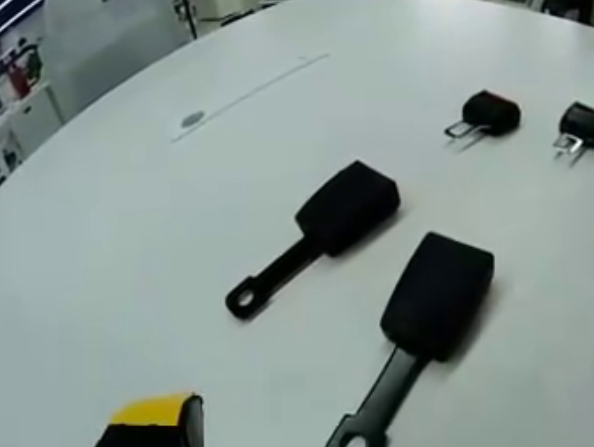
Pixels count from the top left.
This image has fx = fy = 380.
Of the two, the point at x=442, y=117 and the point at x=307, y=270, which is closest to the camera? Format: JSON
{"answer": "point at x=307, y=270"}

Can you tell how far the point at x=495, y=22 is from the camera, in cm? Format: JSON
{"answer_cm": 54.0}

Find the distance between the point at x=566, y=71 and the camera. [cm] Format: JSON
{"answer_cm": 38.0}

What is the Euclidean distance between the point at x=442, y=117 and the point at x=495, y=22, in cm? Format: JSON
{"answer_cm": 36.2}

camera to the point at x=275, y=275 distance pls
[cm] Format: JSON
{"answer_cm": 27.9}

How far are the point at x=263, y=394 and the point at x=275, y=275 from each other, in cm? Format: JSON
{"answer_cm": 8.8}

